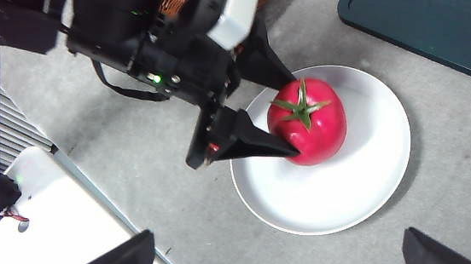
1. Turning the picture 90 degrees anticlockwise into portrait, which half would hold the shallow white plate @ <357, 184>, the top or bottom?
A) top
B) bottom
A
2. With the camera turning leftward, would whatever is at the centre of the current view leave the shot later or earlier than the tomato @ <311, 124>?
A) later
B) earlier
A
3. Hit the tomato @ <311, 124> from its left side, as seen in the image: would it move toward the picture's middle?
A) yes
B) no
B
